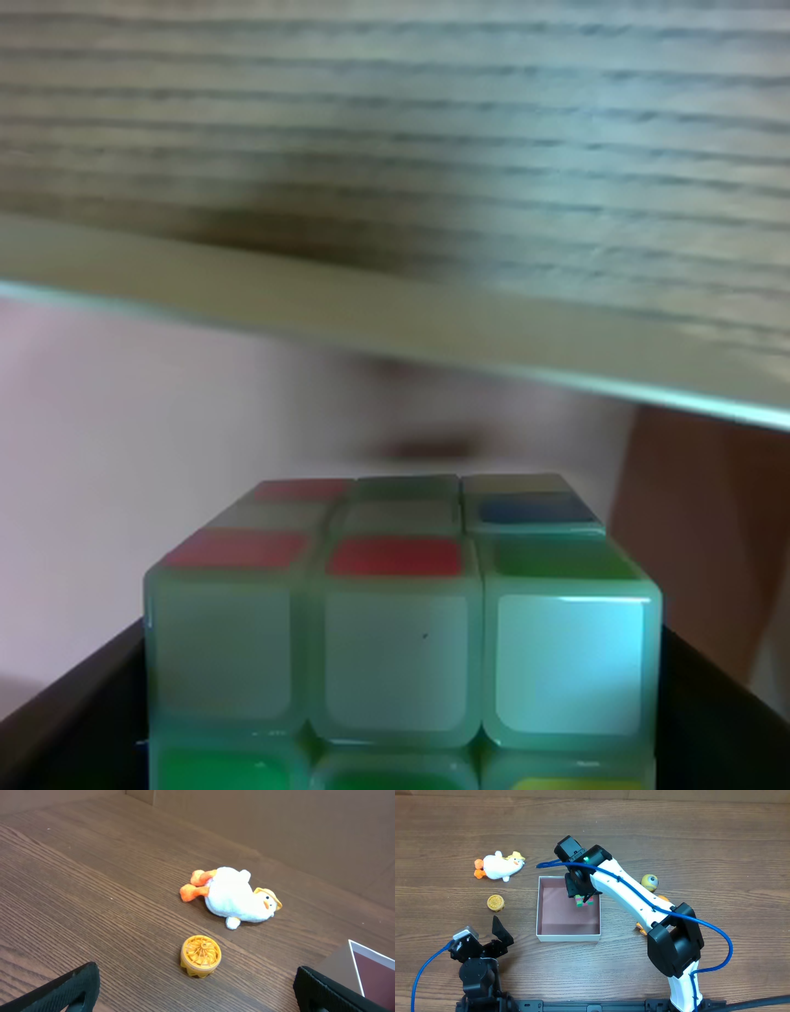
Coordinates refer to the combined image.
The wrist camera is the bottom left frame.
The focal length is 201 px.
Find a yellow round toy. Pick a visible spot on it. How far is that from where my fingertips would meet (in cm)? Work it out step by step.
Where the fingertips would meet: at (196, 972), depth: about 9.5 cm
Yellow round toy: at (200, 956), depth: about 24.6 cm
Forward = object depth - fingertip depth = 24.6 - 9.5 = 15.1 cm
Right of the fingertips: about 0.4 cm
Down from the fingertips: about 3.3 cm
Distance = sqrt(forward^2 + right^2 + down^2) = sqrt(15.1^2 + 0.4^2 + 3.3^2) = 15.5 cm
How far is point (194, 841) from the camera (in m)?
0.535
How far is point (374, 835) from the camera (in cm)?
46.3
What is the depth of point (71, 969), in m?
0.221
